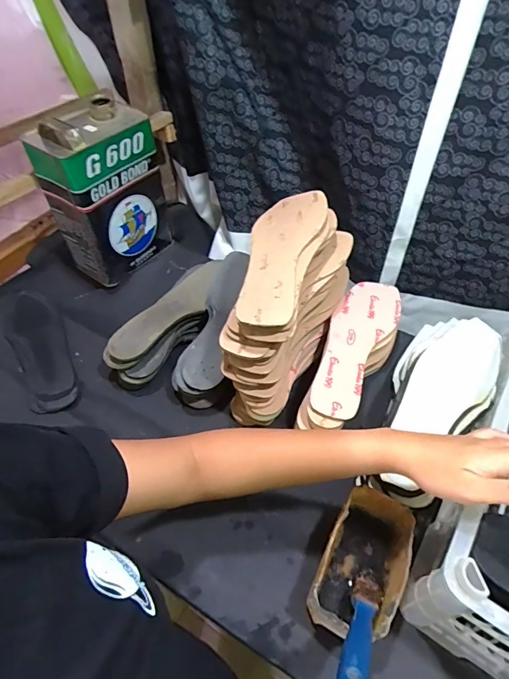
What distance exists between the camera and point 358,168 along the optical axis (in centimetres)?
64.3

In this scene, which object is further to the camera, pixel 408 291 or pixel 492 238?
pixel 408 291

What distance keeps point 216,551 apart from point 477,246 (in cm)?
60.7

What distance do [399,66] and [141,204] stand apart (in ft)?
1.398

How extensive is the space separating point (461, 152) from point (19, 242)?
30.40 inches

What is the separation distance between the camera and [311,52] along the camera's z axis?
61.0 centimetres

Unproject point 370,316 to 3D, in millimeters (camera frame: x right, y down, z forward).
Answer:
(165, -33, 576)

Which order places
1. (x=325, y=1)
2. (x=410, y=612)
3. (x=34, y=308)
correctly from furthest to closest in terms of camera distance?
(x=34, y=308) → (x=325, y=1) → (x=410, y=612)

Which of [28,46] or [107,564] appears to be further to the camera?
[28,46]

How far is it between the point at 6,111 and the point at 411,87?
875mm

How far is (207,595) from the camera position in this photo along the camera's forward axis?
0.419 meters

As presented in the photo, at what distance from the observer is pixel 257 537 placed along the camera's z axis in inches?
18.05

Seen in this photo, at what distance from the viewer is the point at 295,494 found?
1.601 ft

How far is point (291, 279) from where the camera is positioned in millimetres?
442

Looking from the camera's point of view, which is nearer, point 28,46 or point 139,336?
point 139,336

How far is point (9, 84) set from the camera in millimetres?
869

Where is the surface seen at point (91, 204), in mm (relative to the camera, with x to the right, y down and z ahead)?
(-235, -195, 582)

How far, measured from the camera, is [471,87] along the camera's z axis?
0.518 metres

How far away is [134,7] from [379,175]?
501 mm

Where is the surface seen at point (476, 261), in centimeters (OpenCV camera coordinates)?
(38.0, -13.3, 68.6)

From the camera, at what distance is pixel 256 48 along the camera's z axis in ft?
2.247

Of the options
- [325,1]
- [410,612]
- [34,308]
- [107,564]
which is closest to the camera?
[107,564]

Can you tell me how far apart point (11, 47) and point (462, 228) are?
36.96 inches
